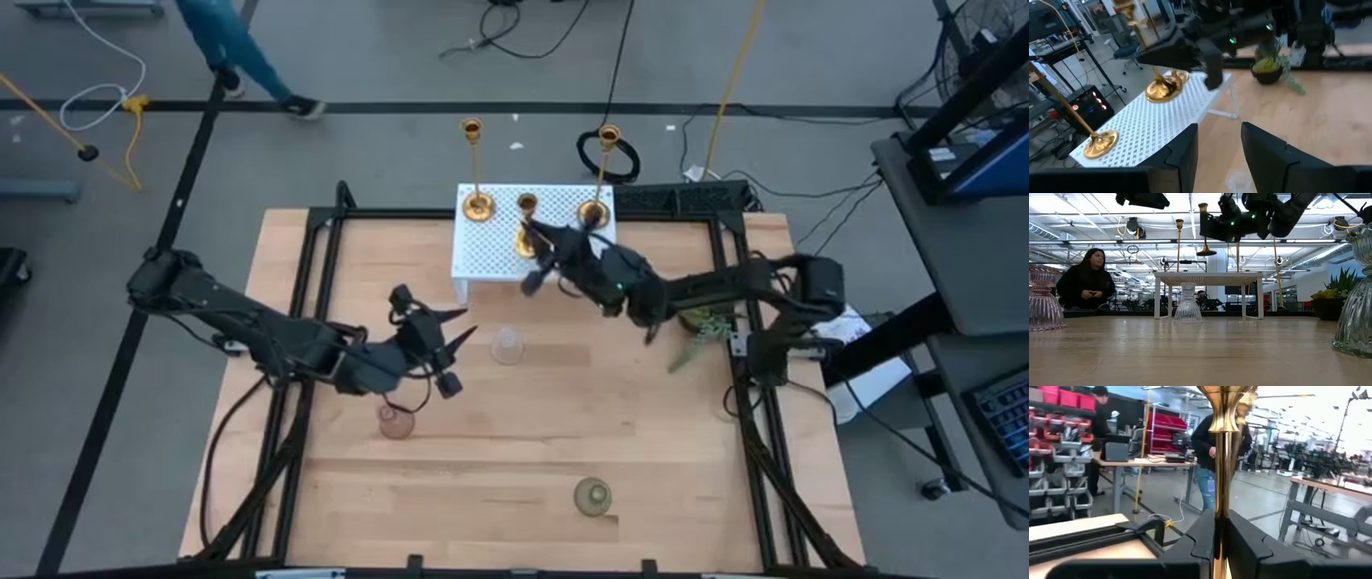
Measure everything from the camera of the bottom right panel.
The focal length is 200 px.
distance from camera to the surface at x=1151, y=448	4.87 m.
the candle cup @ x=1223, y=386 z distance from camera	0.09 m.
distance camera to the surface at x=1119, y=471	2.36 m.
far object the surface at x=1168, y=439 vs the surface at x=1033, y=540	The surface at x=1168, y=439.
